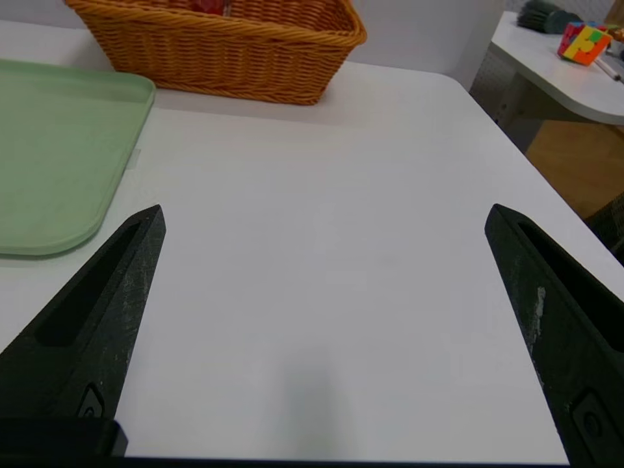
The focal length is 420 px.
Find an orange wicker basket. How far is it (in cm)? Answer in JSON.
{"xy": [265, 54], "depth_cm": 41.3}
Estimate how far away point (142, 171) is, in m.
0.338
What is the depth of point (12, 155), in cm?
32.6
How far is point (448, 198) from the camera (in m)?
0.371
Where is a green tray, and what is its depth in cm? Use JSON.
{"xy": [2, 135], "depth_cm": 34.4}
